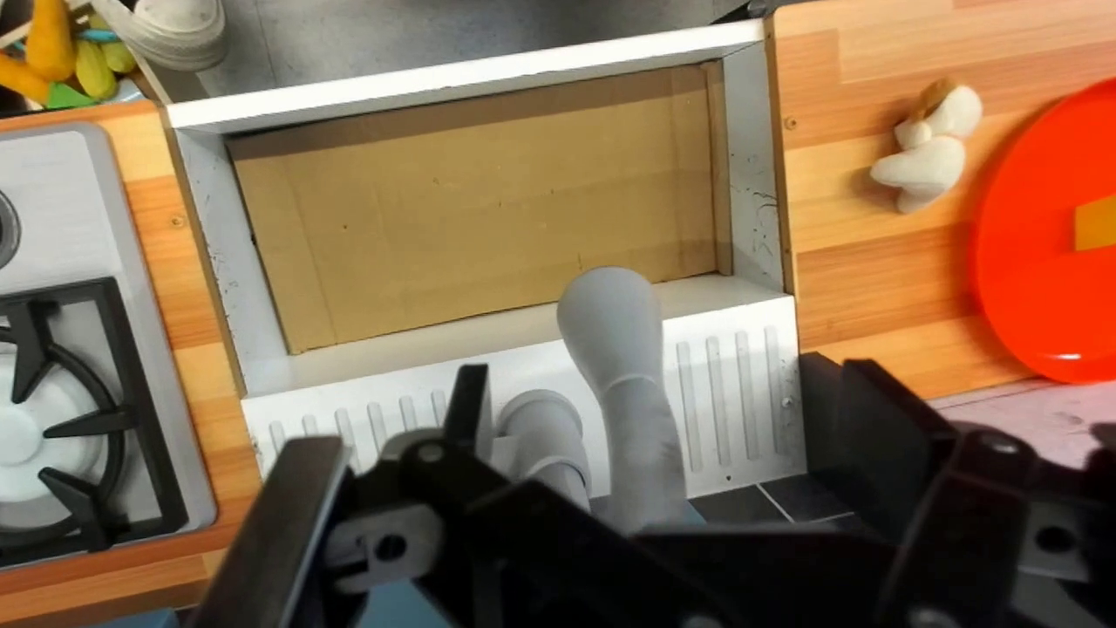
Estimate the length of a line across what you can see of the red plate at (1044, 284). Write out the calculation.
Physical size ≈ 15.1 cm
Edges: (1044, 115), (1044, 374)
Size in pixels = 374 - 115 = 259 px
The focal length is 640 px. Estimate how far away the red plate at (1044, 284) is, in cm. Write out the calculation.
Distance from the camera = focal length * physical size / size in pixels = 640 * 15.1 / 259 = 37.3 cm
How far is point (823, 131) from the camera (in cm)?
36.5
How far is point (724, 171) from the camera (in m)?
0.453
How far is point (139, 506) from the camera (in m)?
0.360
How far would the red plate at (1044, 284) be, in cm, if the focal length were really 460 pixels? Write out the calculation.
Distance from the camera = focal length * physical size / size in pixels = 460 * 15.1 / 259 = 26.8 cm
